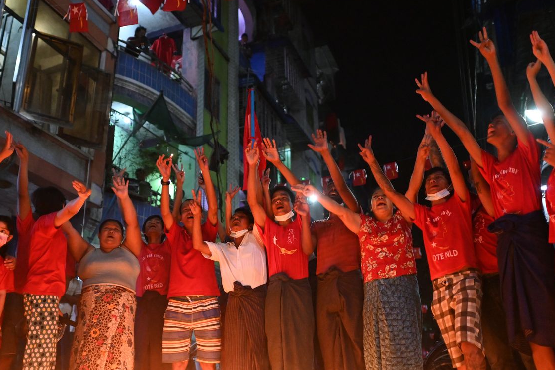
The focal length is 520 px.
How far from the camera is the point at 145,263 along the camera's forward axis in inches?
219

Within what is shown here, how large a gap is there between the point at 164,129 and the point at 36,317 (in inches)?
395

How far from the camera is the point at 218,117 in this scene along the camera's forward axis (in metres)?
19.0

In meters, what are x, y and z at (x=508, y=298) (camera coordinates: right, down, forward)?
(1.66, 0.82, 3.71)

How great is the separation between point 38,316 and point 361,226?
118 inches

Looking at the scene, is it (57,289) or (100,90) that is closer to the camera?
(57,289)

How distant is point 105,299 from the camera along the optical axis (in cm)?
450

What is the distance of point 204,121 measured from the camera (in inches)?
712

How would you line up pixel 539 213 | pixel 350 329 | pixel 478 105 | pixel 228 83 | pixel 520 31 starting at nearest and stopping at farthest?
pixel 539 213 → pixel 350 329 → pixel 520 31 → pixel 478 105 → pixel 228 83

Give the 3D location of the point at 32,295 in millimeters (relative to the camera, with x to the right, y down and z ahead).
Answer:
(-2165, 972, 4461)

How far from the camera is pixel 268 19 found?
1003 inches

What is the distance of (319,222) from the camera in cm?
532

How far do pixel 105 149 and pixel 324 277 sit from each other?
25.9 ft

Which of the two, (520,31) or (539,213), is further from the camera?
(520,31)

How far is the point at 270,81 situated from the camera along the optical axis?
24.8 m

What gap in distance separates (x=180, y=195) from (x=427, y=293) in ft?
39.4

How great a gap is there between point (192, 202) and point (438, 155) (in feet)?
8.21

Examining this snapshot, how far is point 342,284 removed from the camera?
15.4 ft

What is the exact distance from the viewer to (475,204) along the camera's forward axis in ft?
14.9

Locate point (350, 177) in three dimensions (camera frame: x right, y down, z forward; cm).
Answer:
(256, -25, 1834)

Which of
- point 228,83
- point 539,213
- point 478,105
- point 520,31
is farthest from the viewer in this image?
point 228,83

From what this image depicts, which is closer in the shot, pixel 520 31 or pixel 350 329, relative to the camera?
pixel 350 329

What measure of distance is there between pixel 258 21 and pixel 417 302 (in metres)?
23.0
